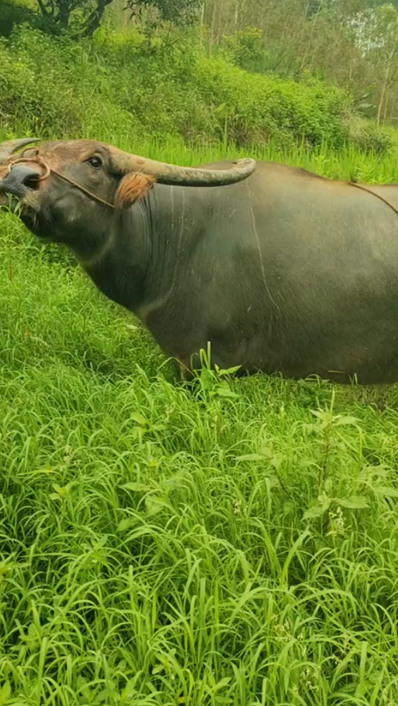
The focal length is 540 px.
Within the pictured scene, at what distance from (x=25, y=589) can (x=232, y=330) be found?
1.46 meters

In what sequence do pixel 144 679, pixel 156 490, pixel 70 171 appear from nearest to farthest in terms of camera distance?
pixel 144 679 < pixel 156 490 < pixel 70 171

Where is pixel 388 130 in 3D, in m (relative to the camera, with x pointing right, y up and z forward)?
(0.98, 1.15, 2.72)

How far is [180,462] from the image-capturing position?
2.18m

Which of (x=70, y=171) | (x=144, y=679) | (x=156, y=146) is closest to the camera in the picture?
(x=144, y=679)

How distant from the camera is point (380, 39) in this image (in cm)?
271

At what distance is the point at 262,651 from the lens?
5.24 ft

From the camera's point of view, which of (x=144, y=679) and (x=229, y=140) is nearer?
(x=144, y=679)

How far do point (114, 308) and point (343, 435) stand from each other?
1569mm

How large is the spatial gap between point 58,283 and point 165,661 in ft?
8.07

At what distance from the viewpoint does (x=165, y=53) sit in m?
3.16

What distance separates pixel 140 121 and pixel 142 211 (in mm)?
927

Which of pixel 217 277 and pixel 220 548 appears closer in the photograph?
pixel 220 548

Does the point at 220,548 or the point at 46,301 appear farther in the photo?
the point at 46,301

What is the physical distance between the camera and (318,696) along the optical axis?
1.50m

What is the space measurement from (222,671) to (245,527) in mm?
469

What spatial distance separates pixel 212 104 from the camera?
3169 mm

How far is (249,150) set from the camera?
315cm

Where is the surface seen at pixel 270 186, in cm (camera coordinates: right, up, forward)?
(36, 84, 264)

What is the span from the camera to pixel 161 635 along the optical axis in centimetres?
157

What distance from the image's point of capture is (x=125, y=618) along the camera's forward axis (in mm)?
1661

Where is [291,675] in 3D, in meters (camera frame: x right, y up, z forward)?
(0.24, -0.83, 1.50)

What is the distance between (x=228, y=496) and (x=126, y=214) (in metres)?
1.41
